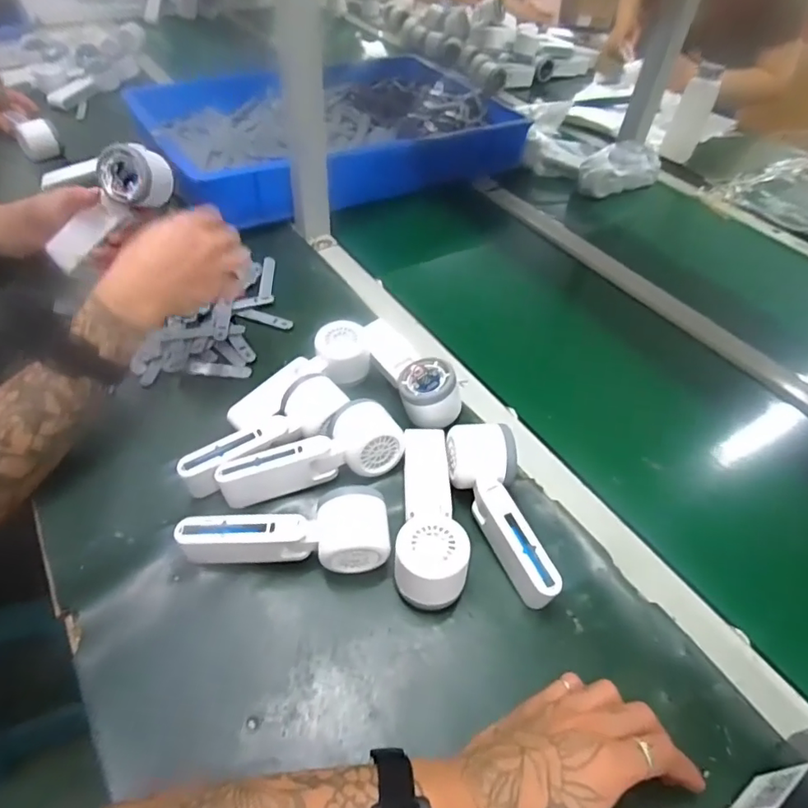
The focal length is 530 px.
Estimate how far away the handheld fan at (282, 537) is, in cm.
44.2
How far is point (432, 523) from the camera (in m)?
0.437
